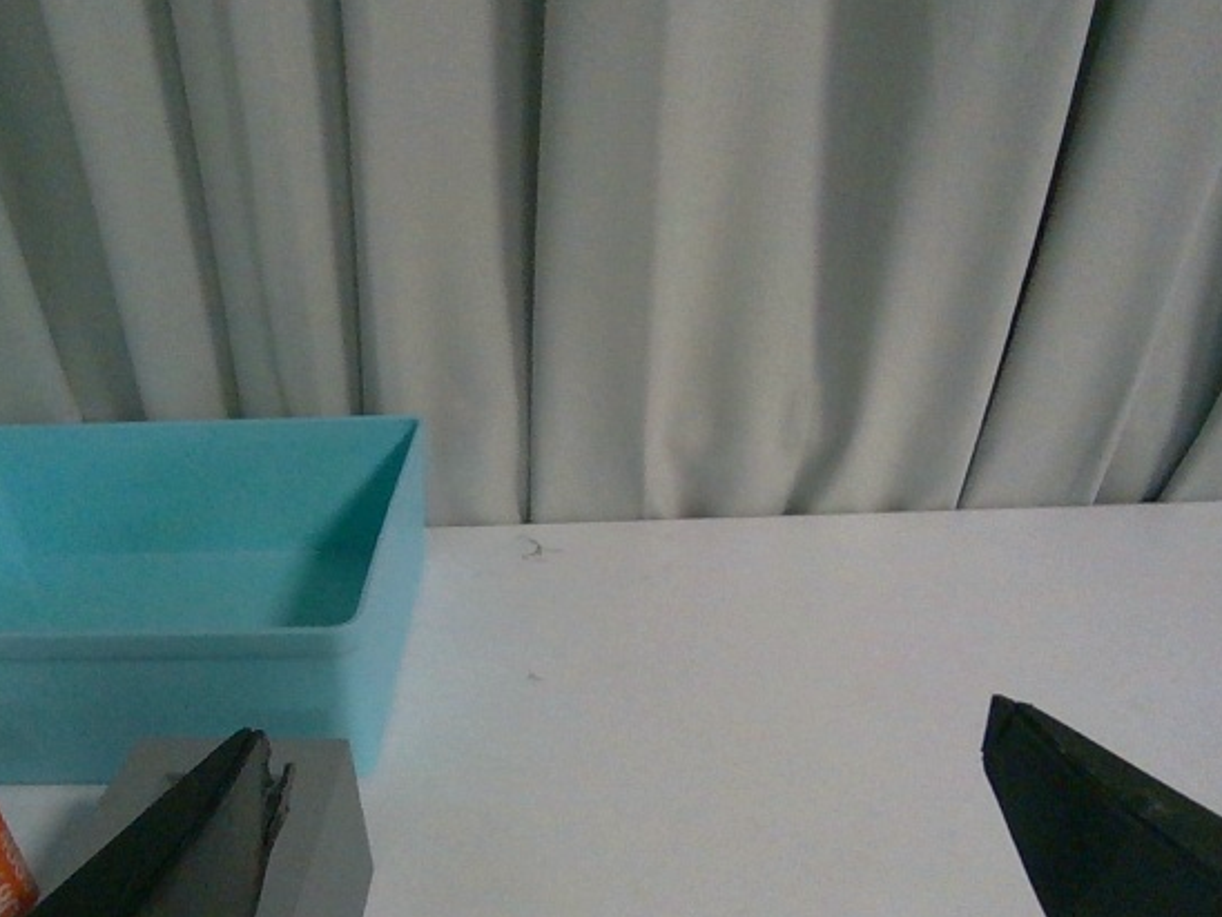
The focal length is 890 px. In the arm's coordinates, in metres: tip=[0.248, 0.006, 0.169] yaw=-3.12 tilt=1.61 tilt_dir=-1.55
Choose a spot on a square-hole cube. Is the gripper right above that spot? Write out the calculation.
Square-hole cube: pixel (311, 906)
Spot straight below the gripper: below the image
Offset right in the image ~ -0.087 m
Offset up in the image ~ 0.133 m
Image right, in the arm's axes = (cos(yaw), sin(yaw)) = (cos(-3.12), sin(-3.12)) = (-1.000, -0.022)
Image up, in the arm's axes = (-sin(yaw), cos(yaw)) = (0.022, -1.000)
Move = offset right * image right + offset up * image up = -0.087 * (-1.000, -0.022) + 0.133 * (0.022, -1.000) = (0.090, -0.131) m
Goal = tip + move = (0.248, 0.006) + (0.090, -0.131) = (0.338, -0.125) m
Length of the move = sqrt(0.090**2 + (-0.131)**2) = 0.159 m
Lined up (within 0.02 m)? 0.159 >= 0.02, so no
